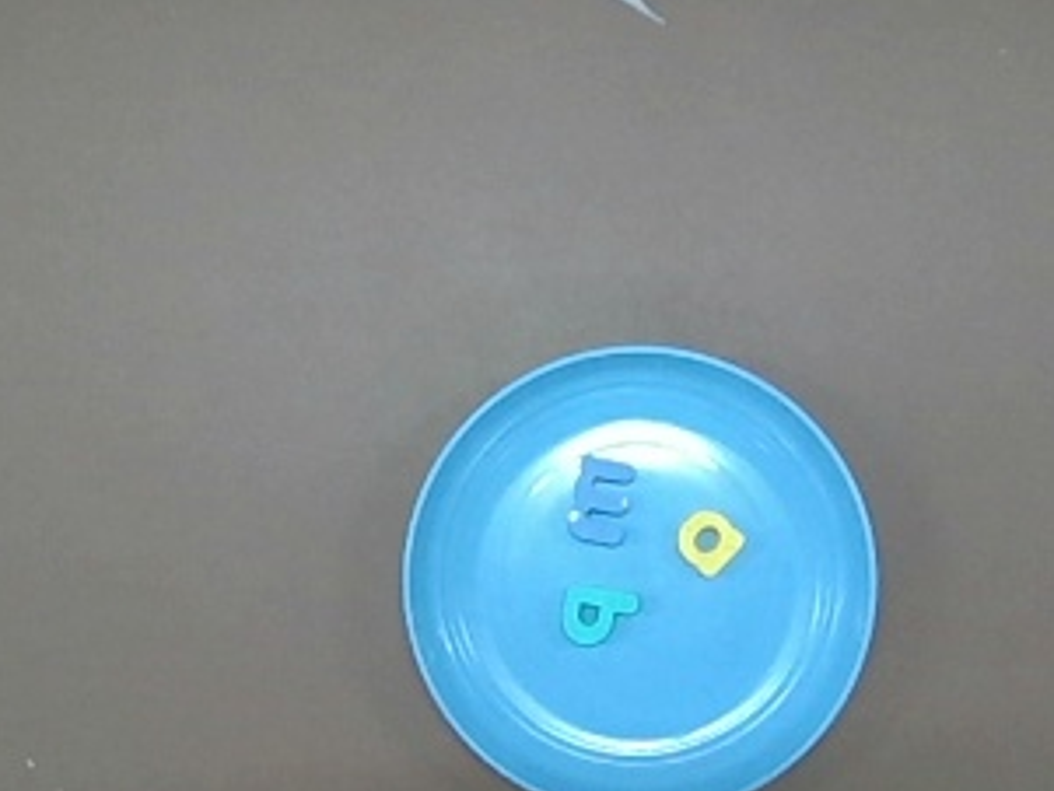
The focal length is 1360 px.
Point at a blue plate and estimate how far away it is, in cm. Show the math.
Location: (639, 561)
Edges: (476, 418), (807, 749)
Span in the image = √((807 - 476)² + (749 - 418)²) = 468 px
Actual span ≈ 19.7 cm
Distance from the camera = focal length × actual span / span in the image = 1360 × 19.7 / 468 = 57.2 cm
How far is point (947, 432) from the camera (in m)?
0.59
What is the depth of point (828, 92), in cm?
59.5
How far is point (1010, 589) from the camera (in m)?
0.59
